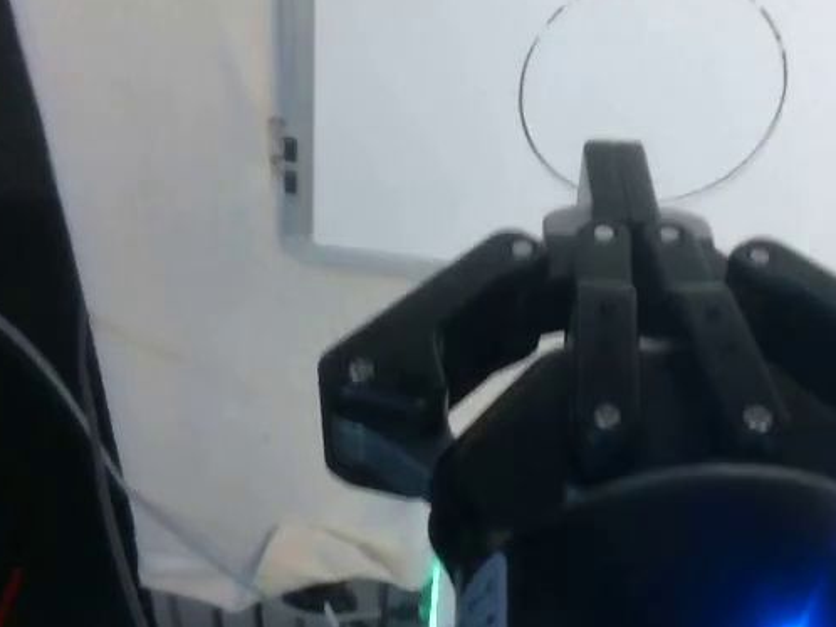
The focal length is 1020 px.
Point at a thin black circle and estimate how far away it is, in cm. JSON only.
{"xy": [657, 79], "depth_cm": 58.4}
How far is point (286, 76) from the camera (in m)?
0.596
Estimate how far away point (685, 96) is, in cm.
59.1
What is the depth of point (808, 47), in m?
0.569
